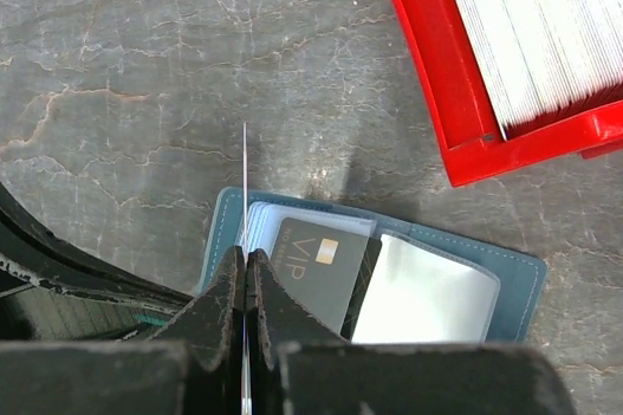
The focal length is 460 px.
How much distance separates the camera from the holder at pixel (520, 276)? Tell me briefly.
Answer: Around 20.6 centimetres.
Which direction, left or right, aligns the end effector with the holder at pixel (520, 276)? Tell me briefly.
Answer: Right, judging by the image.
